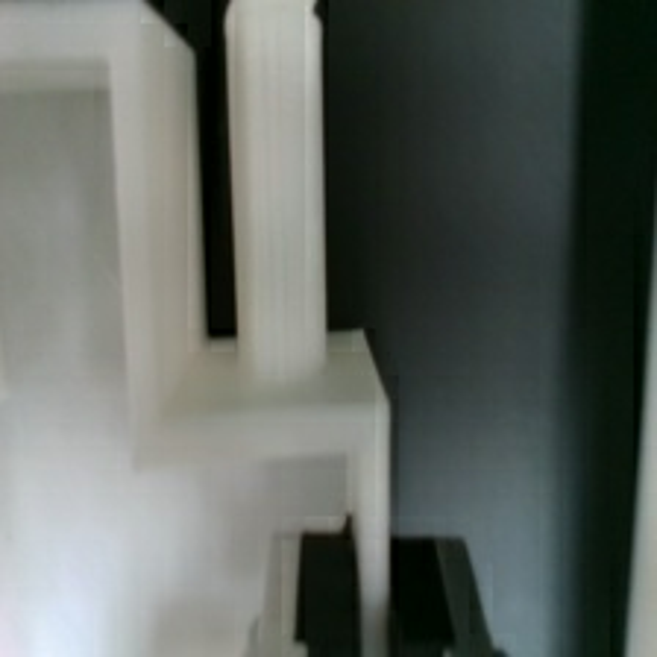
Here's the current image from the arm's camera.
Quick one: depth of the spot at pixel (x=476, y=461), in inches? 4.6 inches.
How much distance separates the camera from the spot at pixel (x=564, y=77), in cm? 10.9 centimetres.
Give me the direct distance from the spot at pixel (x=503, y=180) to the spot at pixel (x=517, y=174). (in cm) 0.4 centimetres.
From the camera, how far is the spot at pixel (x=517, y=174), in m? 0.110 metres.
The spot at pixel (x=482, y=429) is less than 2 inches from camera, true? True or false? False.
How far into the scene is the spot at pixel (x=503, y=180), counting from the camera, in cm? 11.0 centimetres.
